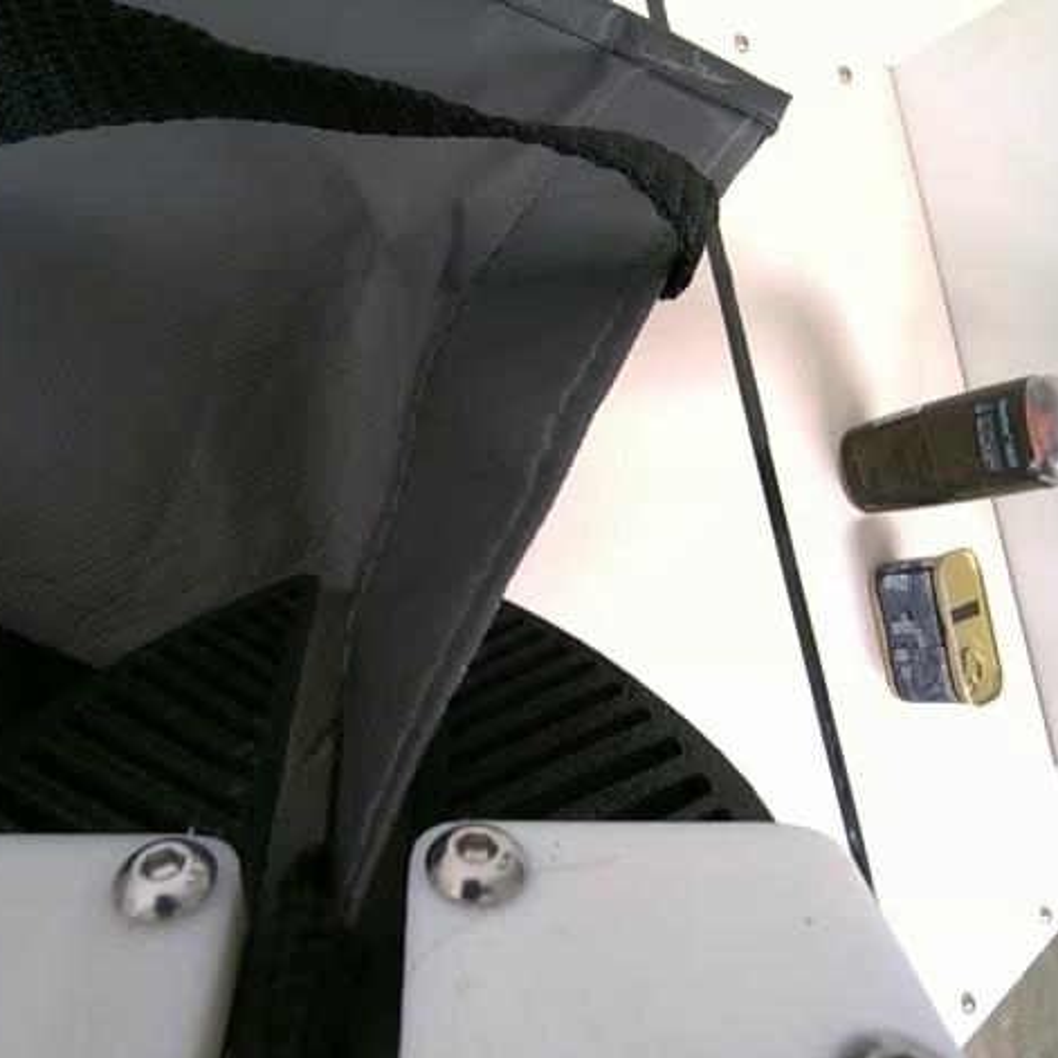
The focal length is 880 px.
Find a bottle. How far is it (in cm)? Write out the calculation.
Position in the image: (1034, 432)
Opposite edges: (988, 390), (1011, 493)
Size in pixels = sqrt((1011 - 988)**2 + (493 - 390)**2) = 106 px
Actual size ~ 6.2 cm
Distance from the camera = focal length * actual size / size in pixels = 880 * 6.2 / 106 = 51.5 cm
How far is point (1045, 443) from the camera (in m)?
0.489
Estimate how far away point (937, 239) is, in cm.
71.0
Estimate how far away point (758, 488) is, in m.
0.524
